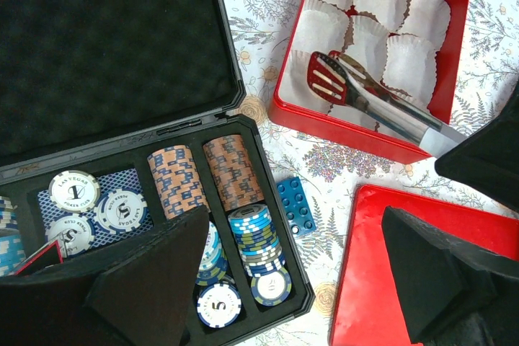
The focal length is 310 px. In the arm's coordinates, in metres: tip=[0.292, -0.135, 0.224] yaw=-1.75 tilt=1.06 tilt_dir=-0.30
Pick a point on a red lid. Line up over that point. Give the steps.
Red lid: pixel (368, 274)
Spot straight below the gripper: (264, 222)
Gap right in the image ≈ 0.132 m
Gap up in the image ≈ -0.060 m
Image right, in the arm's axes = (cos(yaw), sin(yaw)) = (cos(-1.75), sin(-1.75)) = (-0.178, -0.984)
Image up, in the arm's axes = (-sin(yaw), cos(yaw)) = (0.984, -0.178)
Move = gap right × image right + gap up × image up = 0.132 × (-0.178, -0.984) + (-0.060) × (0.984, -0.178) = (-0.083, -0.119) m
Goal = tip + move = (0.292, -0.135) + (-0.083, -0.119) = (0.209, -0.254) m
Distance to move = √((-0.083)² + (-0.119)²) = 0.145 m
Lined up before the move (within 0.02 m)? 0.145 ≥ 0.02, so no
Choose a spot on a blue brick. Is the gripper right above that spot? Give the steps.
Blue brick: pixel (295, 207)
Spot straight below the gripper: (264, 222)
Gap right in the image ≈ 0.038 m
Gap up in the image ≈ 0.018 m
Image right, in the arm's axes = (cos(yaw), sin(yaw)) = (cos(-1.75), sin(-1.75)) = (-0.178, -0.984)
Image up, in the arm's axes = (-sin(yaw), cos(yaw)) = (0.984, -0.178)
Move = gap right × image right + gap up × image up = 0.038 × (-0.178, -0.984) + 0.018 × (0.984, -0.178) = (0.011, -0.041) m
Goal = tip + move = (0.292, -0.135) + (0.011, -0.041) = (0.303, -0.176) m
Distance to move = √(0.011² + (-0.041)²) = 0.042 m
Lined up (within 0.02 m)? 0.042 ≥ 0.02, so no
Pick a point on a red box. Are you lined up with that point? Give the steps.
Red box: pixel (353, 135)
Spot straight below the gripper: (264, 222)
Gap right in the image ≈ 0.099 m
Gap up in the image ≈ 0.097 m
Image right, in the arm's axes = (cos(yaw), sin(yaw)) = (cos(-1.75), sin(-1.75)) = (-0.178, -0.984)
Image up, in the arm's axes = (-sin(yaw), cos(yaw)) = (0.984, -0.178)
Move = gap right × image right + gap up × image up = 0.099 × (-0.178, -0.984) + 0.097 × (0.984, -0.178) = (0.078, -0.115) m
Goal = tip + move = (0.292, -0.135) + (0.078, -0.115) = (0.370, -0.250) m
Distance to move = √(0.078² + (-0.115)²) = 0.139 m
Lined up (within 0.02 m)? 0.139 ≥ 0.02, so no
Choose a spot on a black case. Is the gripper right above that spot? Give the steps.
Black case: pixel (109, 65)
Spot straight below the gripper: (264, 222)
Gap right in the image ≈ -0.140 m
Gap up in the image ≈ 0.135 m
Image right, in the arm's axes = (cos(yaw), sin(yaw)) = (cos(-1.75), sin(-1.75)) = (-0.178, -0.984)
Image up, in the arm's axes = (-sin(yaw), cos(yaw)) = (0.984, -0.178)
Move = gap right × image right + gap up × image up = -0.140 × (-0.178, -0.984) + 0.135 × (0.984, -0.178) = (0.158, 0.114) m
Goal = tip + move = (0.292, -0.135) + (0.158, 0.114) = (0.450, -0.021) m
Distance to move = √(0.158² + 0.114²) = 0.195 m
Lined up (within 0.02 m)? 0.195 ≥ 0.02, so no
